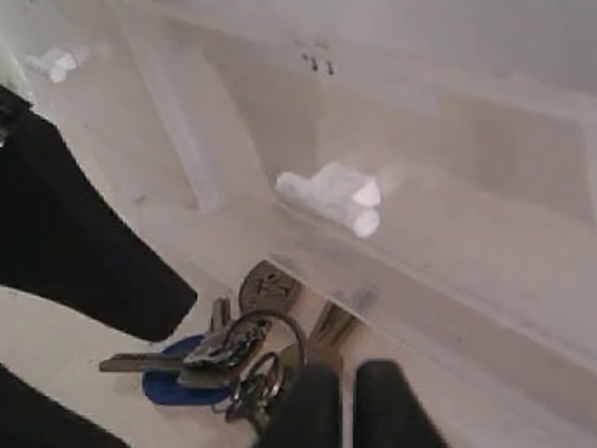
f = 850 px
deeper object, the surface at x=559, y=73 vs the surface at x=68, y=364	The surface at x=68, y=364
the surface at x=57, y=371 z distance from camera	18.8 in
direct distance the surface at x=547, y=142–the surface at x=77, y=255	5.7 in
measured depth of the surface at x=11, y=291	22.1 in
distance from camera to the surface at x=77, y=255	9.3 in
distance from the surface at x=559, y=73 to the surface at x=68, y=364	16.3 in
which nearer the surface at x=547, y=142 vs the surface at x=388, y=441	The surface at x=388, y=441
